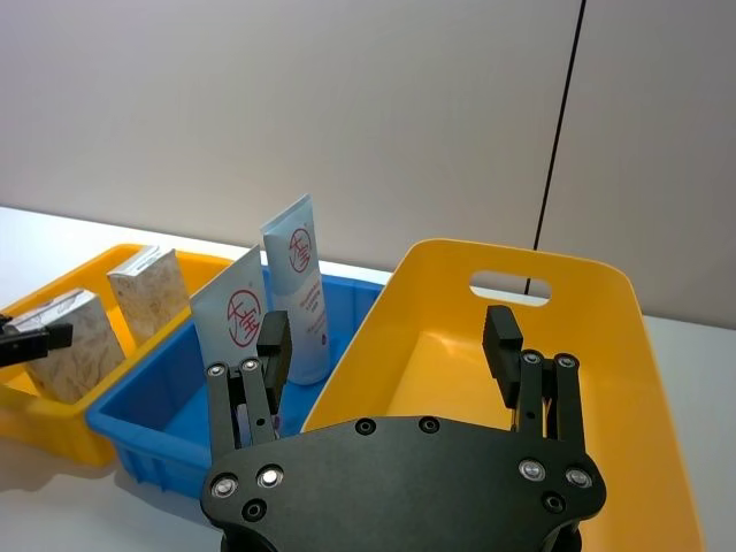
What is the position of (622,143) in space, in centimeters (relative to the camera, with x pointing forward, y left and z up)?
(43.8, -24.7, 12.7)

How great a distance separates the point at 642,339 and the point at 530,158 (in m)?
0.241

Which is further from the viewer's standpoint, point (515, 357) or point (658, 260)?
point (658, 260)

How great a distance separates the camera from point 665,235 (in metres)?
0.468

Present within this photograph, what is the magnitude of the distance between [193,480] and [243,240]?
0.424m

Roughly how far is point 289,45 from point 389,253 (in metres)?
0.275

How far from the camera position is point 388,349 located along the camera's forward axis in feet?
1.277

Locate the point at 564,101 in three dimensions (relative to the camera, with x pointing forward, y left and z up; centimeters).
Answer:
(43.8, -18.9, 16.8)

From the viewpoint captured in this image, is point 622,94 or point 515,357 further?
point 622,94

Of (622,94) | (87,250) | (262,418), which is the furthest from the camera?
(87,250)

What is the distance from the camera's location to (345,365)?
0.291 metres

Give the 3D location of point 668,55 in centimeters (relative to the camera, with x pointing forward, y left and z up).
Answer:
(39.1, -26.1, 19.0)

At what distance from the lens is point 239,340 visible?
29.0cm

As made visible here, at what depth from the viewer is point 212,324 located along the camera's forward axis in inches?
10.46

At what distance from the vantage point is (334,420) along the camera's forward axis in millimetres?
281

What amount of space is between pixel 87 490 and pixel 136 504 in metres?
0.044

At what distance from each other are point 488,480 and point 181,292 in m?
0.430

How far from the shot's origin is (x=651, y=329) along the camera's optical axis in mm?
497

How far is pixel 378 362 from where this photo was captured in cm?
36.5

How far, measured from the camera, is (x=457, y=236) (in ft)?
1.809

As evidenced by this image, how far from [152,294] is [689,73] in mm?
530

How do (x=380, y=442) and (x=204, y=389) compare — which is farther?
(x=204, y=389)

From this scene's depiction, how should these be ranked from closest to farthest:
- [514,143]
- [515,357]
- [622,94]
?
[515,357] < [622,94] < [514,143]
